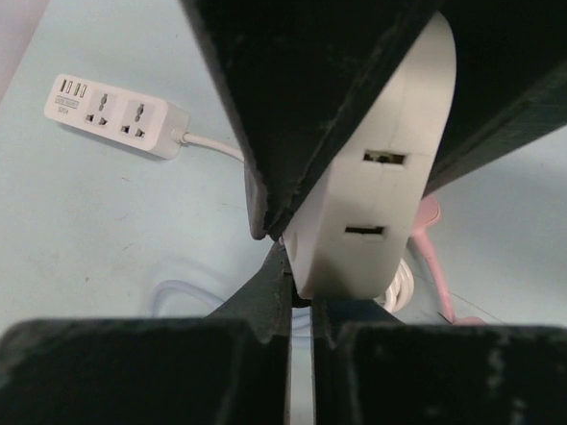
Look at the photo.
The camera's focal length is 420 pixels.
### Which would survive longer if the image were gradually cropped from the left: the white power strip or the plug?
the plug

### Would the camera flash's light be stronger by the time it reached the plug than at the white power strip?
yes

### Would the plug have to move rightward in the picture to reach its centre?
no

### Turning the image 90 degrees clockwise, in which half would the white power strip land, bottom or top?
top

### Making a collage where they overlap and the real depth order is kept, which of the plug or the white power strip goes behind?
the white power strip

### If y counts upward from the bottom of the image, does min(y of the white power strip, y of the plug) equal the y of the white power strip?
no

